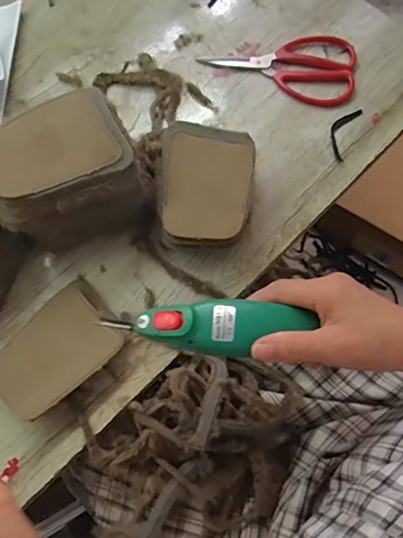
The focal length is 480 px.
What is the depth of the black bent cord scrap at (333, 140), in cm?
55.7
